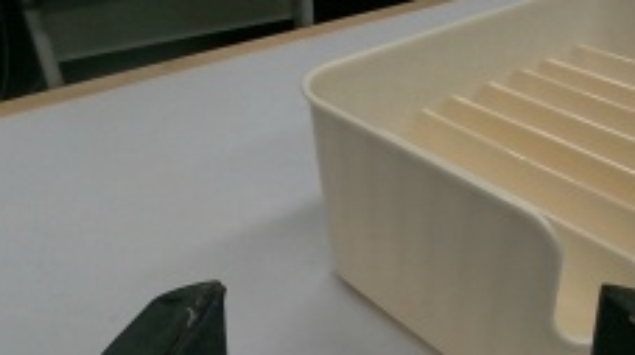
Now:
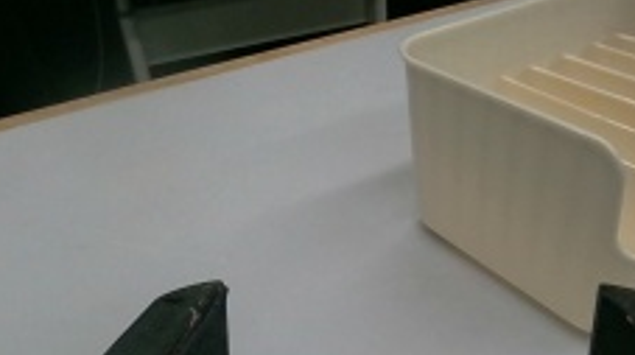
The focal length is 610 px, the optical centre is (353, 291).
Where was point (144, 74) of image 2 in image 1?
[54, 73]
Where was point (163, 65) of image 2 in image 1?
[74, 63]
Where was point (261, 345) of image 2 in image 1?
out of view
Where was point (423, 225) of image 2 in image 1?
[339, 277]
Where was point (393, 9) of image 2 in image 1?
[319, 8]
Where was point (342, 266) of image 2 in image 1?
[245, 330]
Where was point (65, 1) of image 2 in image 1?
out of view
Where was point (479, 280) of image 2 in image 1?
[401, 345]
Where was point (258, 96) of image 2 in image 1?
[158, 116]
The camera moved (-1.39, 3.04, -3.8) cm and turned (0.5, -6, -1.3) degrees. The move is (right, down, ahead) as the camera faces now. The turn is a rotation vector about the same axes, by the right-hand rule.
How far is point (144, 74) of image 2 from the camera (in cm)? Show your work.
Same point in image 1: (54, 73)
Lens distortion: small
Corrected for the turn = (54, 73) rotated by (-0.5, 6, 1.3) degrees = (135, 83)
Shift in x = 135 − 144 = -9 px, too small to triangulate
Depth by eye ≈ 165.6 cm
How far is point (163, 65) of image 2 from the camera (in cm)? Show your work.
Same point in image 1: (74, 63)
Lens distortion: small
Corrected for the turn = (74, 63) rotated by (-0.5, 6, 1.3) degrees = (154, 73)
Shift in x = 154 − 163 = -9 px, too small to triangulate
Depth by eye ≈ 177.5 cm
